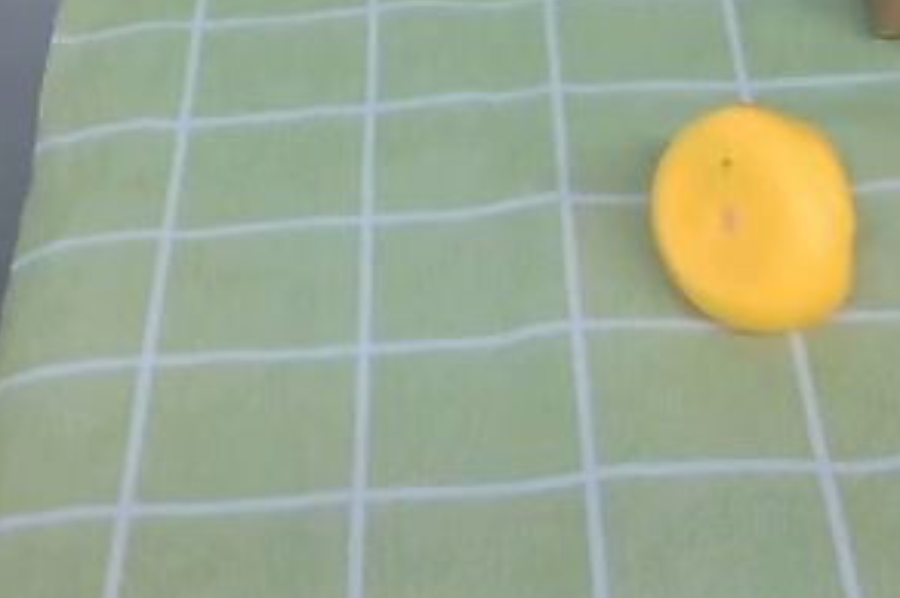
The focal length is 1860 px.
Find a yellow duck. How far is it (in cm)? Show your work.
Location: (756, 217)
Opposite edges: (753, 106), (753, 331)
Size in the image = 331 - 106 = 225 px
True size ≈ 5.2 cm
Depth = focal length × true size / size in the image = 1860 × 5.2 / 225 = 43.0 cm
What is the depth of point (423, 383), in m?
0.423
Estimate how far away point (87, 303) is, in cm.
45.2
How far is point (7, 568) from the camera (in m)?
0.395
